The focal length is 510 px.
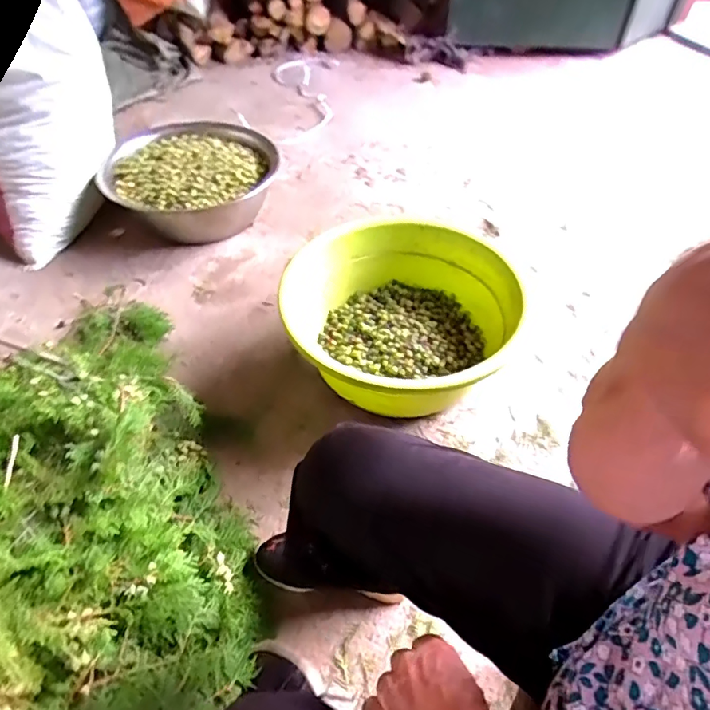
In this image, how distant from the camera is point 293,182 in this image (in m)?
1.463

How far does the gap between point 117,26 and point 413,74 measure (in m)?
1.114

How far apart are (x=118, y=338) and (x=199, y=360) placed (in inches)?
7.06

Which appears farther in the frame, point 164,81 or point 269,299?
point 164,81

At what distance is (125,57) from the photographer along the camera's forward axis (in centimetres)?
192.9

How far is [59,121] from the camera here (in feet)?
3.797

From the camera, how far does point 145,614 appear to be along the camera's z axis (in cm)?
60.0

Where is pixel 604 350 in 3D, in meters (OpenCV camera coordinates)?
(0.531, -0.009, 1.087)

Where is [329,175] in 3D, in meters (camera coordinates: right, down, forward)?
(-0.077, -0.532, 1.516)

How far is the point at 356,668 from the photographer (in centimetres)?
69.3

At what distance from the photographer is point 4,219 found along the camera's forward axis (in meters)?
1.229

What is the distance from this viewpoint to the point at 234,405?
1000 mm

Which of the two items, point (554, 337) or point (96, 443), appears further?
point (554, 337)

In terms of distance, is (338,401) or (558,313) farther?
(558,313)

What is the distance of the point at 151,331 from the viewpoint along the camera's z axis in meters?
1.084

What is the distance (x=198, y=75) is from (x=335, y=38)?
588 millimetres

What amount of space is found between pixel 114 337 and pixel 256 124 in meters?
1.012

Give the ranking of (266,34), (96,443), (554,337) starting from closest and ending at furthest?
(96,443) < (554,337) < (266,34)

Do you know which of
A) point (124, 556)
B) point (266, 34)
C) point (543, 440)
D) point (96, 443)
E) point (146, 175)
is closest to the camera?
point (124, 556)

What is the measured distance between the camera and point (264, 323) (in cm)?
110.7

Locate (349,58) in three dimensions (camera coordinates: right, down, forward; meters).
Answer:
(-0.024, -1.204, 2.072)

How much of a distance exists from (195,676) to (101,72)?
125.6cm

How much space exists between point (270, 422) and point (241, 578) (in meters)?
0.286
